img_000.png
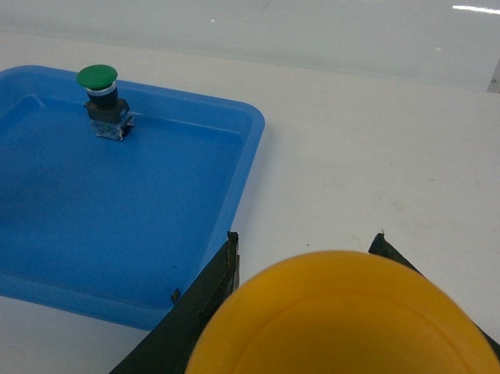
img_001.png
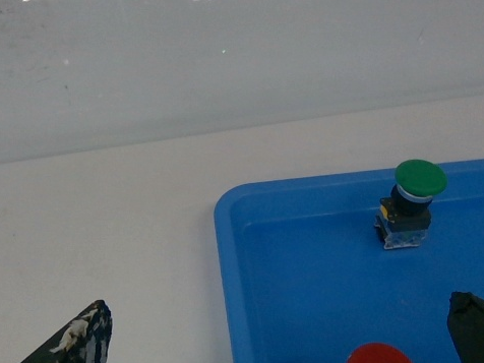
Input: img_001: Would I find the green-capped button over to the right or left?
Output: right
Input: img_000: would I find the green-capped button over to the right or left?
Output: left
